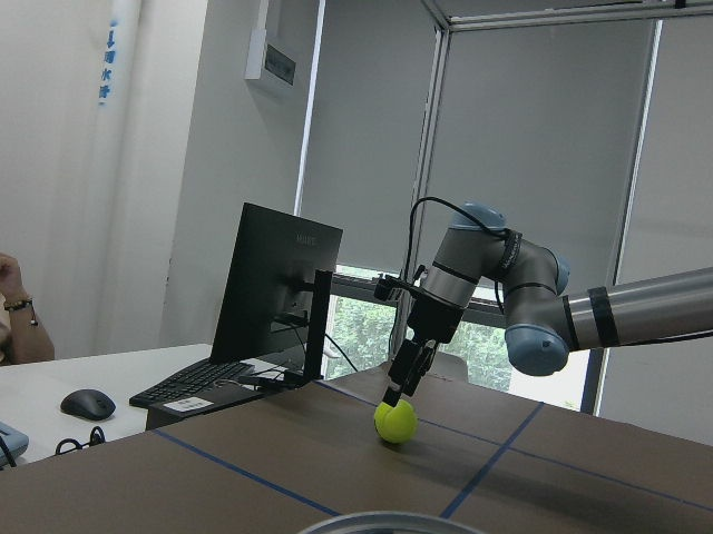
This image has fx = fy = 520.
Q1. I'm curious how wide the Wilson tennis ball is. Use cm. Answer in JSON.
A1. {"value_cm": 6.4}

